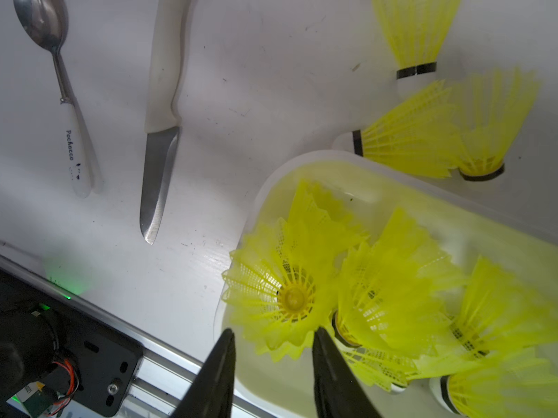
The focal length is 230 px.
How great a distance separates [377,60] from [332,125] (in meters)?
0.060

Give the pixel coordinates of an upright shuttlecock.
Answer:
[283, 300]

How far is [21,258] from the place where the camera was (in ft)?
0.701

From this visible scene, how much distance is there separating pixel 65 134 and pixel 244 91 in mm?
167

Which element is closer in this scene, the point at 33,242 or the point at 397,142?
the point at 397,142

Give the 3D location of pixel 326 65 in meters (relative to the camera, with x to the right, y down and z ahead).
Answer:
(0.039, -0.111, 0.196)

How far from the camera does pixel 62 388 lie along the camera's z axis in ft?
0.691

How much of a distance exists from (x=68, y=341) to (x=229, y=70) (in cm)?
27.1

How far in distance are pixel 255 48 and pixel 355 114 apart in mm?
98

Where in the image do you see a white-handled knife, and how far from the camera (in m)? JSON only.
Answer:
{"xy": [160, 145], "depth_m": 0.202}

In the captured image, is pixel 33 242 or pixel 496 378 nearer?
pixel 496 378

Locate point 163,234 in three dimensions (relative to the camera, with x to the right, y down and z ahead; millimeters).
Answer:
(-107, 22, 211)

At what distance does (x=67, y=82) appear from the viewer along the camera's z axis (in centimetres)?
19.9

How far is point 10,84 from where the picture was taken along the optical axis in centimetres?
19.9

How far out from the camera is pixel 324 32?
19.4 cm

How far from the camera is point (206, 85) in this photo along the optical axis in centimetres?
19.8

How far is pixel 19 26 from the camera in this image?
195mm

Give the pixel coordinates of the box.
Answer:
(298, 163)

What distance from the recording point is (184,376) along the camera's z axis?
22.3 cm

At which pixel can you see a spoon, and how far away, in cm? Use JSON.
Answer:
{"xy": [69, 119], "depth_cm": 19.4}
